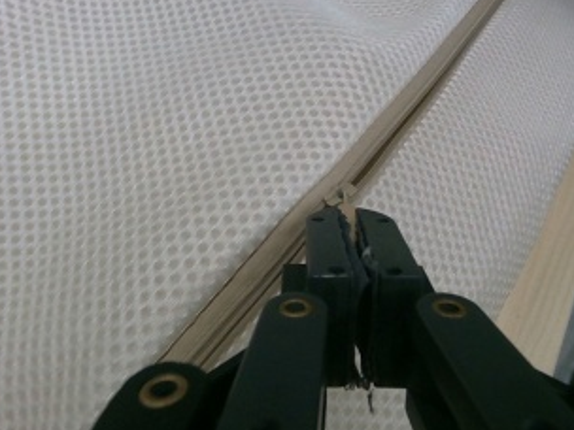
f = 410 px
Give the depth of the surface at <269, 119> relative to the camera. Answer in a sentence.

The camera sees the surface at <269, 119> at a depth of 14.1 cm.

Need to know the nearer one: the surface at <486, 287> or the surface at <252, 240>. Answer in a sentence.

Between the surface at <486, 287> and the surface at <252, 240>, the one closer to the camera is the surface at <252, 240>.

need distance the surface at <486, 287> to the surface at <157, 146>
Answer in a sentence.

A string stretched from the surface at <486, 287> to the surface at <157, 146> would measure 13.1 cm.

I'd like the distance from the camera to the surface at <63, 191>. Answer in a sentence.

By my estimate, the surface at <63, 191> is 13.4 cm from the camera.

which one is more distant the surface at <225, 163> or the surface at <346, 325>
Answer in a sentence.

For the surface at <225, 163> versus the surface at <346, 325>, the deeper object is the surface at <225, 163>.

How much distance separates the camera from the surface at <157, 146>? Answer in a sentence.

The depth of the surface at <157, 146> is 14.5 cm.

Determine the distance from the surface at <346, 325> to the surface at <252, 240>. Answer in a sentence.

The surface at <346, 325> and the surface at <252, 240> are 4.2 cm apart.

